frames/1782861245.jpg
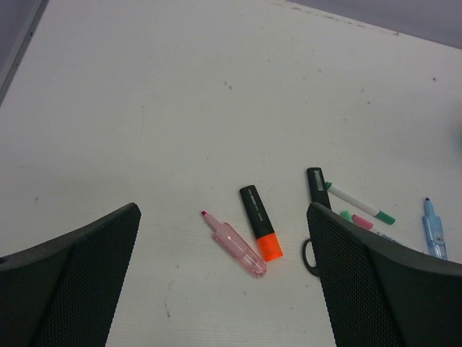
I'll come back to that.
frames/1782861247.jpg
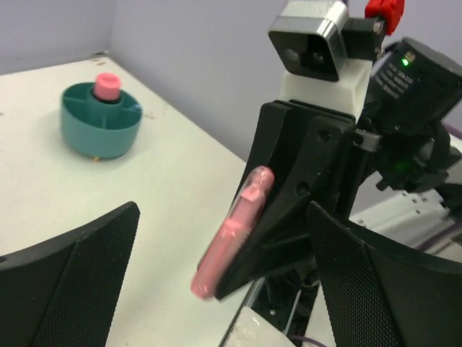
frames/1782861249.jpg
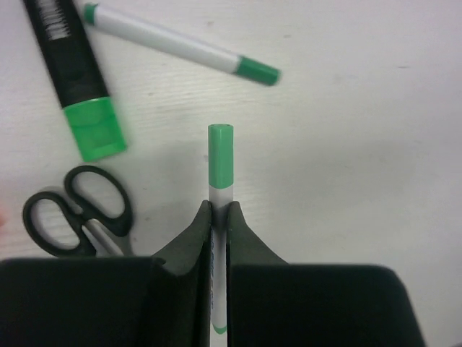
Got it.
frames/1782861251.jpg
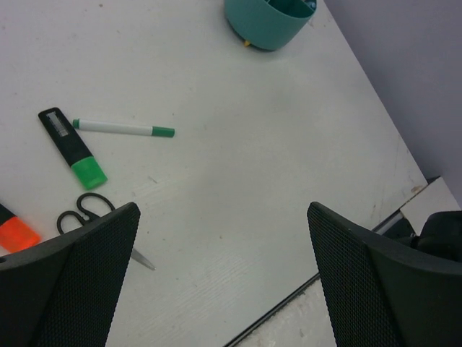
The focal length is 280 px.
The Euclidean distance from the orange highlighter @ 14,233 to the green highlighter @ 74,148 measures 10.3 cm.
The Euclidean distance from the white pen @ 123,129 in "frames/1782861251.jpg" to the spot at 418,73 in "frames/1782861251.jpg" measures 62.7 cm.
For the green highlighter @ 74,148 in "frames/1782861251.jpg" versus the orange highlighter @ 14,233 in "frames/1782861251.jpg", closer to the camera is the orange highlighter.
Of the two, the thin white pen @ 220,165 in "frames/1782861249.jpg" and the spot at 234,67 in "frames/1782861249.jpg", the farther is the spot at 234,67 in "frames/1782861249.jpg".
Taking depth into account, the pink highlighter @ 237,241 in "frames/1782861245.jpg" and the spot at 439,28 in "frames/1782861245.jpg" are 66.4 cm apart.
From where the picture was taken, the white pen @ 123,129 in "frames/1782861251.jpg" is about 35.6 cm away.
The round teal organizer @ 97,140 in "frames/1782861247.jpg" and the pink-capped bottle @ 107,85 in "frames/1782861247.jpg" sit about 10.4 cm from each other.
